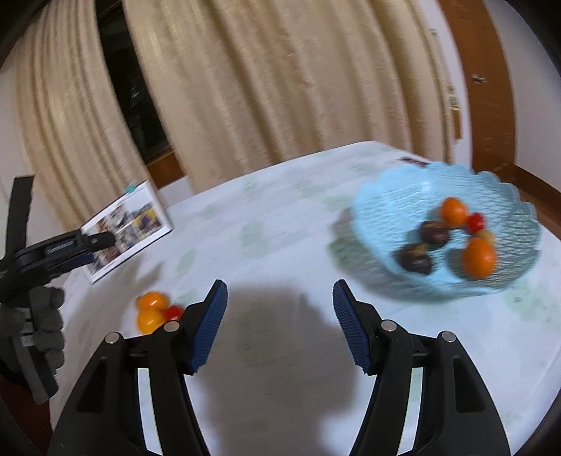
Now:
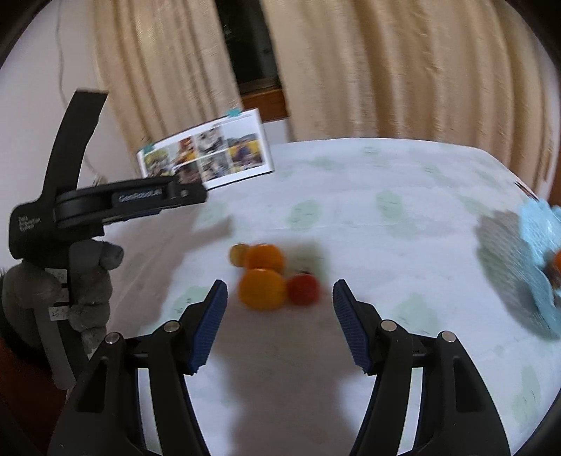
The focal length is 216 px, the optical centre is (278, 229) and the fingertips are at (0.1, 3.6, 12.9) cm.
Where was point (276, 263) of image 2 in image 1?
[157, 303]
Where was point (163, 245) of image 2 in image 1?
[100, 310]
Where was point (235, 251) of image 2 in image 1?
[136, 301]
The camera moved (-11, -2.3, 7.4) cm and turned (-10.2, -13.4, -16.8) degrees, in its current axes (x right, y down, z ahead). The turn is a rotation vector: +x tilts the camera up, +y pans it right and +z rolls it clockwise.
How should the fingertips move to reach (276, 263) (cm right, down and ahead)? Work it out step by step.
In image 1: (157, 303)
Lens distortion: too large to triangulate
Depth: about 20.5 cm
Right of the camera = (x - centre x) * depth / focal length = (276 - 278) * 20.5 / 216 = -0.2 cm
Down from the camera = (y - centre y) * depth / focal length = (263 - 229) * 20.5 / 216 = 3.2 cm
From the fingertips = (right, down, depth) - fingertips = (-0.2, 3.2, 20.5) - (0.1, 3.6, 12.9) = (-0.3, -0.4, 7.6) cm
Between the fingers? no
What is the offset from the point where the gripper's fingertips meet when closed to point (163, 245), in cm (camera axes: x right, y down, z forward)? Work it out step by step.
In image 1: (100, 310)
Lens distortion: too large to triangulate
Depth: about 31.3 cm
Right of the camera: about -18.5 cm
Down from the camera: about 2.6 cm
From the fingertips = (right, down, depth) - fingertips = (-18.5, 2.6, 31.3) - (0.1, 3.6, 12.9) = (-18.6, -1.0, 18.4) cm
Between the fingers? no
